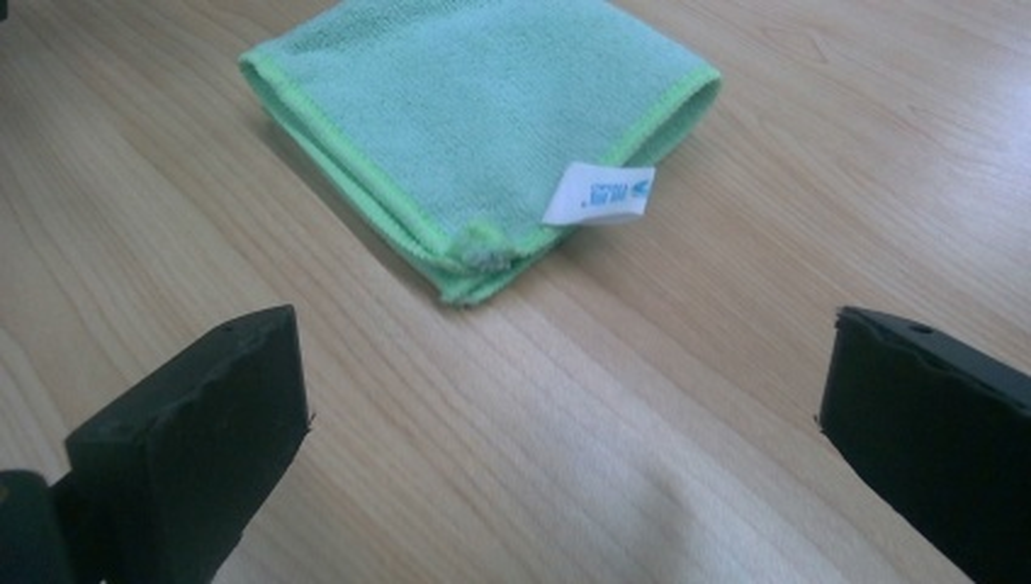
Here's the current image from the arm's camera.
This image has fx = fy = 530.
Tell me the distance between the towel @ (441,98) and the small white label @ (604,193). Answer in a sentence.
The distance separating the towel @ (441,98) and the small white label @ (604,193) is roughly 71 millimetres.
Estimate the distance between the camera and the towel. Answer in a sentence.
The towel lies at roughly 184 millimetres from the camera.
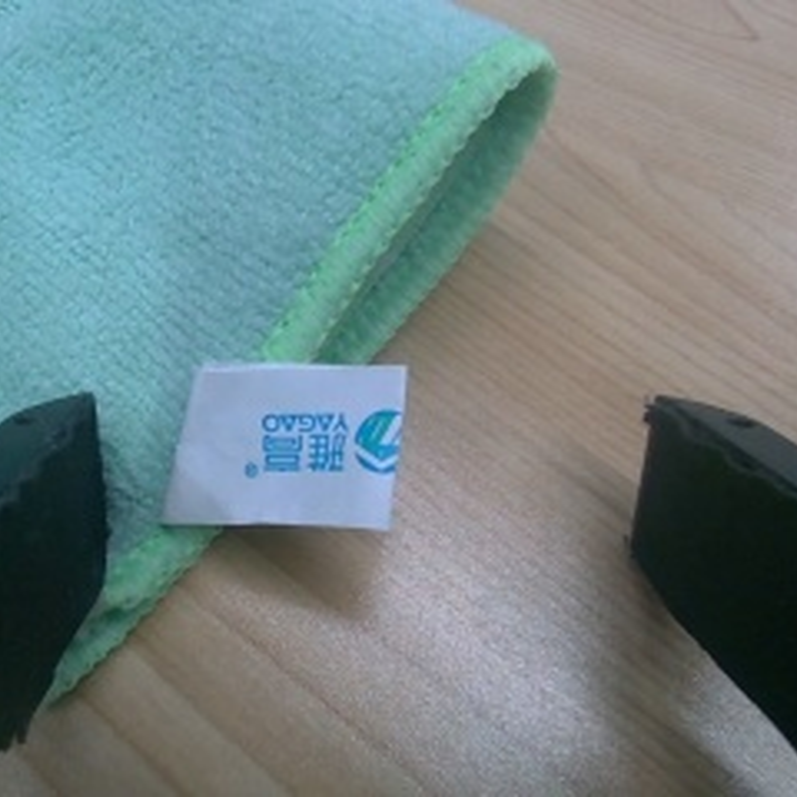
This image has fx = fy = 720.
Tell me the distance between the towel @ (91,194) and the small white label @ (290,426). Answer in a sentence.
The distance separating the towel @ (91,194) and the small white label @ (290,426) is roughly 46 millimetres.
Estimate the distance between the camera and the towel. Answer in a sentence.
The towel lies at roughly 101 millimetres from the camera.
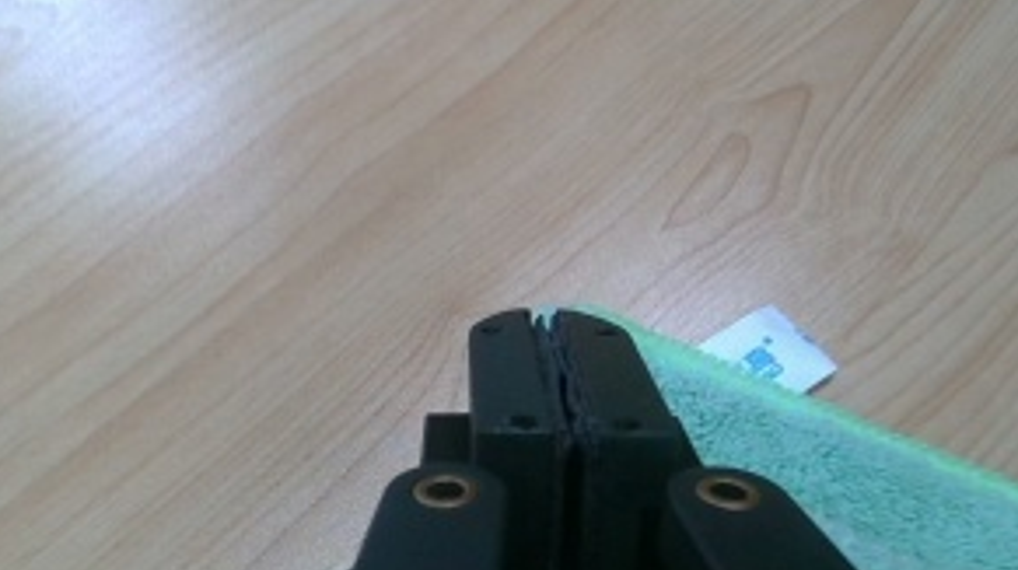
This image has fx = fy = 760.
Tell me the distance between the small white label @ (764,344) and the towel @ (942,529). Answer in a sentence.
The distance separating the small white label @ (764,344) and the towel @ (942,529) is roughly 49 millimetres.
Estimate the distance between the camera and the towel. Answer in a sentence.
The towel lies at roughly 133 millimetres from the camera.
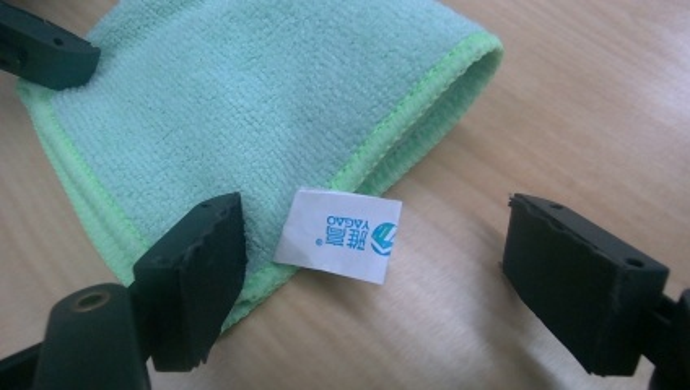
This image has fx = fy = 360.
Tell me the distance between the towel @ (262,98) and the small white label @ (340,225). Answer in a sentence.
The distance separating the towel @ (262,98) and the small white label @ (340,225) is roughly 44 millimetres.
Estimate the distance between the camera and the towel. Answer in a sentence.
The towel lies at roughly 100 millimetres from the camera.
